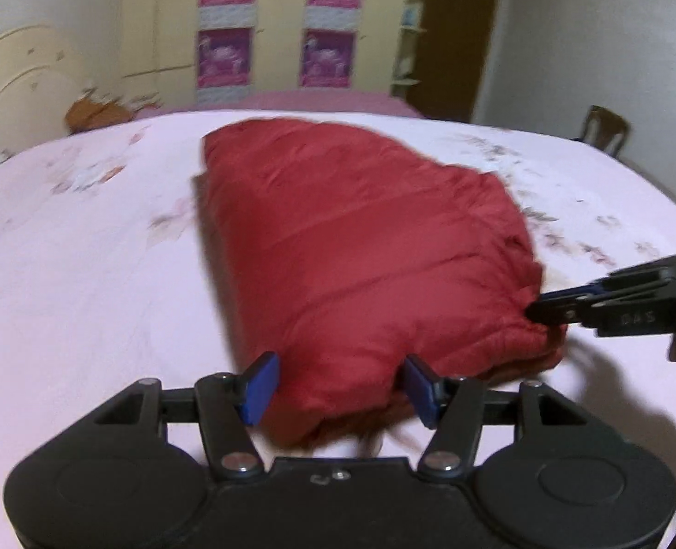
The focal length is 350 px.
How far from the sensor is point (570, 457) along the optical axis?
52mm

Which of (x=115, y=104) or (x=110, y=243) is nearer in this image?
(x=110, y=243)

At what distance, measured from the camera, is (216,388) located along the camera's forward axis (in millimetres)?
89

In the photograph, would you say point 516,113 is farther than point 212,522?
Yes

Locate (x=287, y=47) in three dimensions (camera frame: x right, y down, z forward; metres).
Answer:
(-0.362, -1.609, 2.014)

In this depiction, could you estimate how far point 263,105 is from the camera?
62.73 inches

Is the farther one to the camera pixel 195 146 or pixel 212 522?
pixel 195 146

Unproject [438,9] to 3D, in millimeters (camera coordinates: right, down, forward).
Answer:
(915, -2447, 2342)

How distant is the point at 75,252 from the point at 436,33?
340.3 centimetres

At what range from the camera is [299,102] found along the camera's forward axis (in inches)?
66.34

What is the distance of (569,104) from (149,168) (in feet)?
9.962

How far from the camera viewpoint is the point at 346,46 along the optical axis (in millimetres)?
2112

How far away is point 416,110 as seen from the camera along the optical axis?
301.9 centimetres

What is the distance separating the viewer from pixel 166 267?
214mm

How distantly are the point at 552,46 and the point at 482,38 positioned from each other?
80.5 centimetres

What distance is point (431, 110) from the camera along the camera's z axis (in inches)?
120.64

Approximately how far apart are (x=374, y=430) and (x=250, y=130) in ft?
0.856

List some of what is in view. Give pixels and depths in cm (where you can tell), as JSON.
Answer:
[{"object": "red padded jacket", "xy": [350, 246]}, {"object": "wooden chair", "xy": [604, 128], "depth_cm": 180.3}, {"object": "pink floral bedsheet", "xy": [96, 269], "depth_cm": 20.1}]
